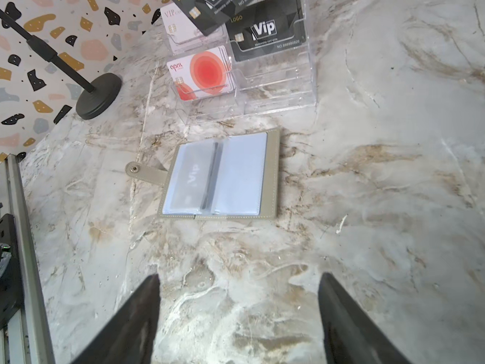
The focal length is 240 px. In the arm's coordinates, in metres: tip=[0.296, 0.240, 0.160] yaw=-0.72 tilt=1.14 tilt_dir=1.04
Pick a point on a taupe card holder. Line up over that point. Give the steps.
Taupe card holder: pixel (273, 173)
Spot straight below the gripper: (305, 316)
Error right in the image ≈ -0.013 m
Error up in the image ≈ 0.121 m
Image right, in the arm's axes = (cos(yaw), sin(yaw)) = (cos(-0.72), sin(-0.72)) = (0.752, -0.659)
Image up, in the arm's axes = (-sin(yaw), cos(yaw)) = (0.659, 0.752)
Move = error right · image right + error up · image up = -0.013 · (0.752, -0.659) + 0.121 · (0.659, 0.752) = (0.070, 0.100) m
Goal = tip + move = (0.296, 0.240) + (0.070, 0.100) = (0.366, 0.340) m
Distance to move = √(0.070² + 0.100²) = 0.122 m
Lined up before the move (within 0.02 m)? 0.122 ≥ 0.02, so no
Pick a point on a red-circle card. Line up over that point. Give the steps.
Red-circle card: pixel (203, 74)
Spot straight below the gripper: (305, 316)
Error right in the image ≈ -0.088 m
Error up in the image ≈ 0.262 m
Image right, in the arm's axes = (cos(yaw), sin(yaw)) = (cos(-0.72), sin(-0.72)) = (0.752, -0.659)
Image up, in the arm's axes = (-sin(yaw), cos(yaw)) = (0.659, 0.752)
Move = error right · image right + error up · image up = -0.088 · (0.752, -0.659) + 0.262 · (0.659, 0.752) = (0.106, 0.255) m
Goal = tip + move = (0.296, 0.240) + (0.106, 0.255) = (0.402, 0.495) m
Distance to move = √(0.106² + 0.255²) = 0.276 m
Lined up before the move (within 0.02 m)? 0.276 ≥ 0.02, so no
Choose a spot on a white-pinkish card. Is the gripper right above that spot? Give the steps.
White-pinkish card: pixel (176, 27)
Spot straight below the gripper: (305, 316)
Error right in the image ≈ -0.112 m
Error up in the image ≈ 0.316 m
Image right, in the arm's axes = (cos(yaw), sin(yaw)) = (cos(-0.72), sin(-0.72)) = (0.752, -0.659)
Image up, in the arm's axes = (-sin(yaw), cos(yaw)) = (0.659, 0.752)
Move = error right · image right + error up · image up = -0.112 · (0.752, -0.659) + 0.316 · (0.659, 0.752) = (0.124, 0.311) m
Goal = tip + move = (0.296, 0.240) + (0.124, 0.311) = (0.420, 0.551) m
Distance to move = √(0.124² + 0.311²) = 0.335 m
Lined up (within 0.02 m)? 0.335 ≥ 0.02, so no
